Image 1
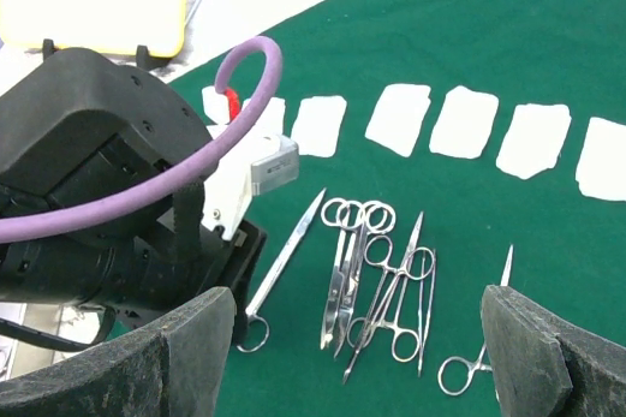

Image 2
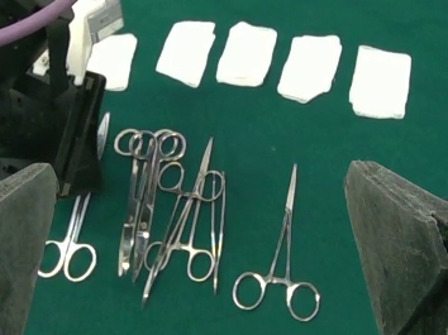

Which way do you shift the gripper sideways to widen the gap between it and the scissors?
right
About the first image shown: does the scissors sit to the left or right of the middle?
right
